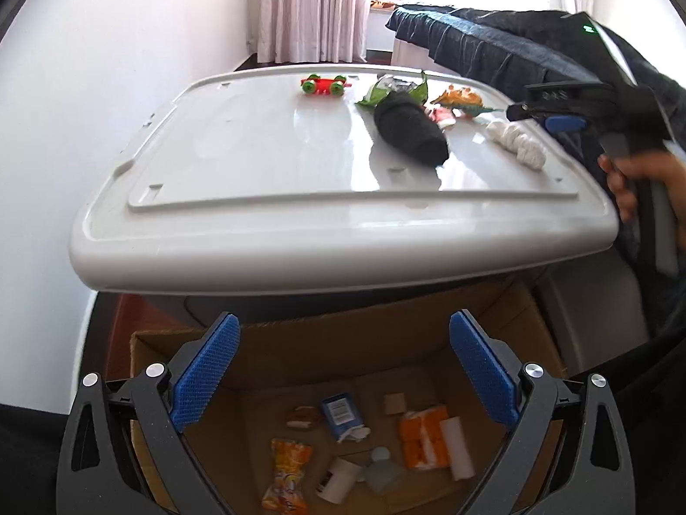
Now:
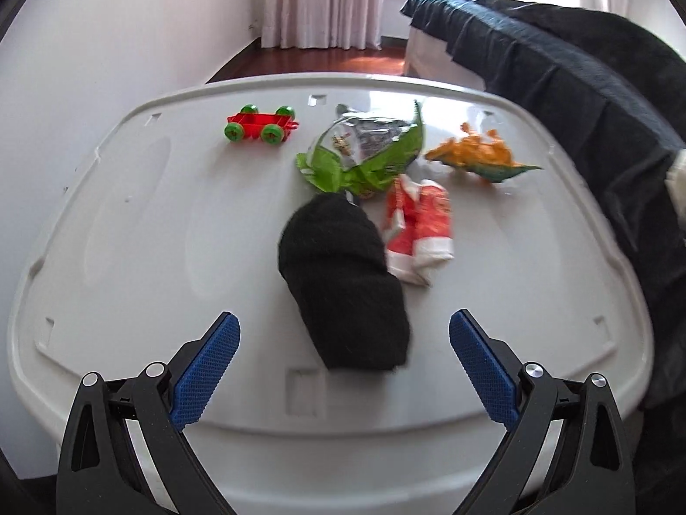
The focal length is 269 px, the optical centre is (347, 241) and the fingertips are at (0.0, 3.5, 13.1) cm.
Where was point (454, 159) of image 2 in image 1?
[448, 100]
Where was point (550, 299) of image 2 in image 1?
[521, 167]
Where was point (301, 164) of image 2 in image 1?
[362, 101]
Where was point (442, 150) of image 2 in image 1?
[439, 98]
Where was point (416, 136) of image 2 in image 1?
[425, 88]
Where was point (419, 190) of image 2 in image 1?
[432, 109]
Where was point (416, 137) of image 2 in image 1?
[426, 87]
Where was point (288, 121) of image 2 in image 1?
[345, 83]
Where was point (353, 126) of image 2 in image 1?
[392, 80]
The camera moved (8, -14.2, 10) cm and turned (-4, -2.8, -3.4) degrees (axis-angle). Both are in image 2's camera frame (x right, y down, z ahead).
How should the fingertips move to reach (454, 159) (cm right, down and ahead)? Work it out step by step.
In image 1: (448, 100)
Lens distortion: too large to triangulate
Depth ≈ 19.8 cm
Right of the camera ≈ 8.7 cm
Down from the camera ≈ -6.7 cm
From the fingertips = (right, down, depth) − fingertips = (8.7, -6.7, 19.8) − (0.0, 3.5, 13.1) = (8.7, -10.2, 6.7) cm
Is that point where the fingertips would close? no
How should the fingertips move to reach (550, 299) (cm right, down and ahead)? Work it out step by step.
In image 1: (521, 167)
Lens distortion: too large to triangulate
Depth ≈ 15.0 cm
Right of the camera ≈ 14.7 cm
Down from the camera ≈ 4.2 cm
From the fingertips = (right, down, depth) − fingertips = (14.7, 4.2, 15.0) − (0.0, 3.5, 13.1) = (14.7, 0.7, 1.9) cm
Is that point where the fingertips would close? no
